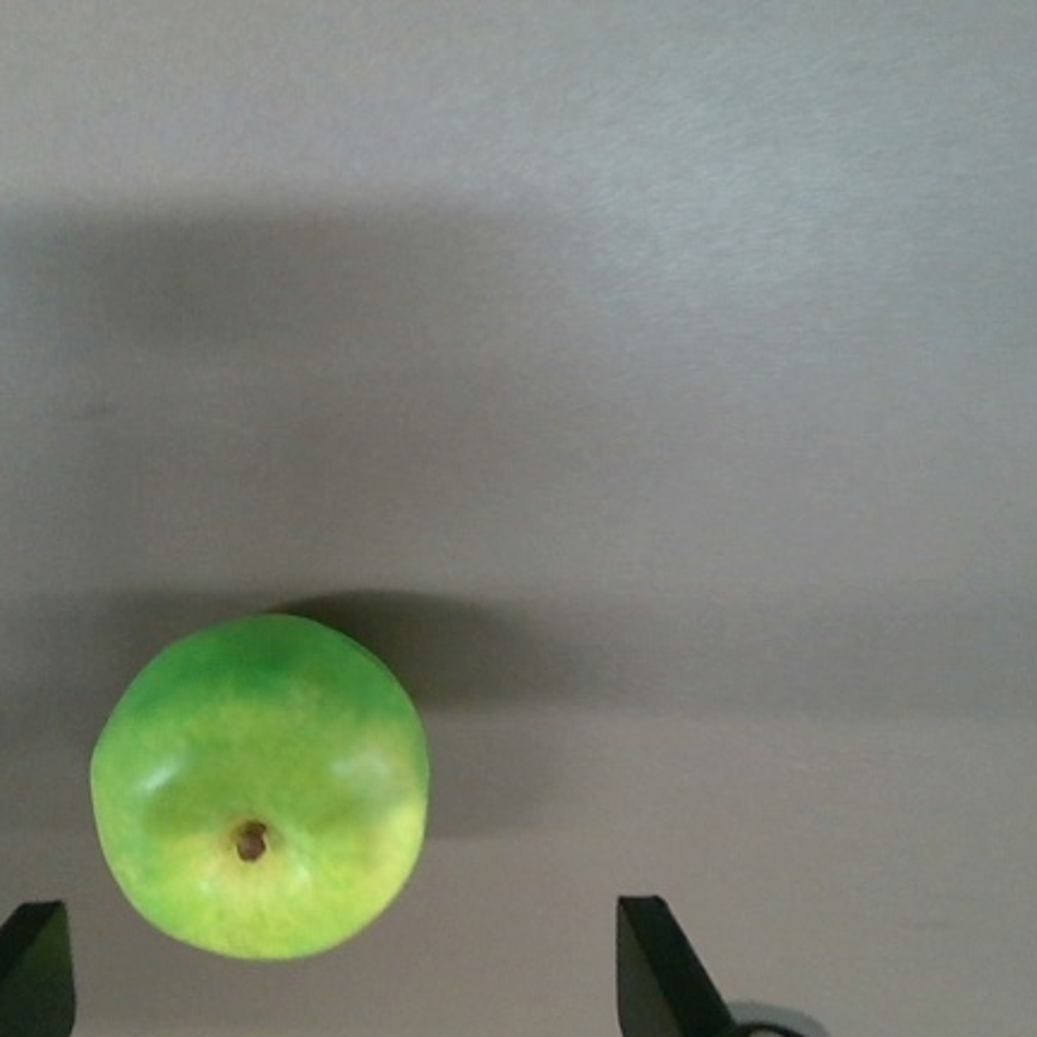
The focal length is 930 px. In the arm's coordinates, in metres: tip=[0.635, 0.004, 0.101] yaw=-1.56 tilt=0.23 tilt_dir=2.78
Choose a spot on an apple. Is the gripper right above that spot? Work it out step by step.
Apple: pixel (259, 765)
Going straight down, the gripper lands at: (371, 784)
Error right in the picture ≈ -0.023 m
Error up in the picture ≈ 0.007 m
Picture right, in the arm's axes = (cos(yaw), sin(yaw)) = (cos(-1.56), sin(-1.56)) = (0.011, -1.000)
Picture up, in the arm's axes = (-sin(yaw), cos(yaw)) = (1.000, 0.011)
Move = error right · picture right + error up · picture up = -0.023 · (0.011, -1.000) + 0.007 · (1.000, 0.011) = (0.007, 0.023) m
Target = tip + move = (0.635, 0.004) + (0.007, 0.023) = (0.642, 0.027) m
Length of the move = √(0.007² + 0.023²) = 0.024 m
Lined up (within 0.02 m)? 0.024 ≥ 0.02, so no
